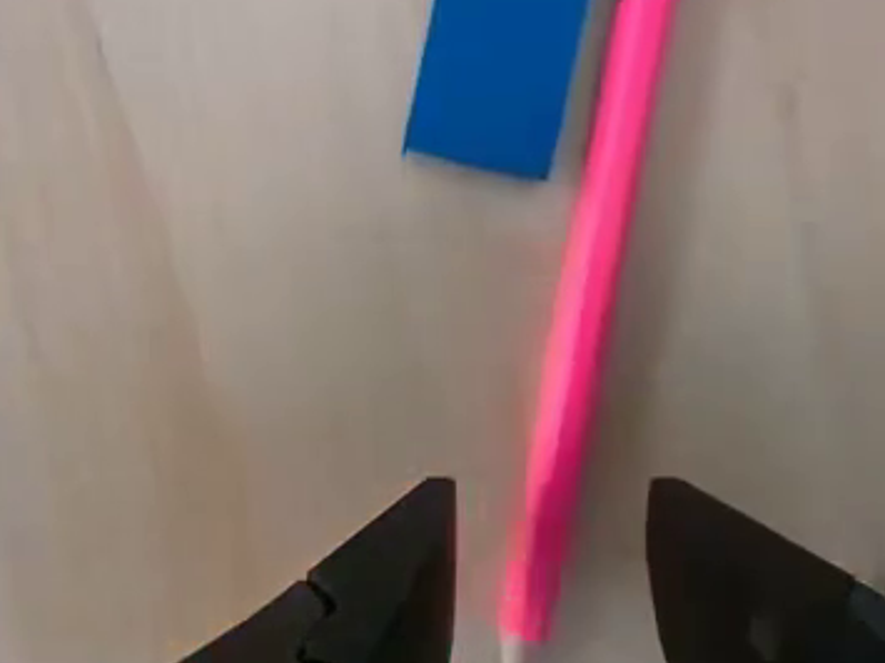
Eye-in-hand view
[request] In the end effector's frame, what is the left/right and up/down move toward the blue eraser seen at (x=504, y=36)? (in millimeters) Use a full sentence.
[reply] To center the blue eraser seen at (x=504, y=36) on the tool axis, the gripper moves 8 mm left and 62 mm up.
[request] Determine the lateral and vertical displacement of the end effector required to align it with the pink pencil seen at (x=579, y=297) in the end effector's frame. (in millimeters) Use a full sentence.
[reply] To center the pink pencil seen at (x=579, y=297) on the tool axis, the gripper moves 3 mm right and 26 mm up.
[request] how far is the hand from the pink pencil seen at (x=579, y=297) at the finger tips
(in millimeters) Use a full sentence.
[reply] The gap from the gripper tips to the pink pencil seen at (x=579, y=297) is around 32 mm.
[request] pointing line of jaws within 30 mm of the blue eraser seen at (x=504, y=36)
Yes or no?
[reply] No.
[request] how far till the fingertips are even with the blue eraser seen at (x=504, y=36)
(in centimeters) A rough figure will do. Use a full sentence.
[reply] The approach depth from the fingertips to the blue eraser seen at (x=504, y=36) is about 3 cm.
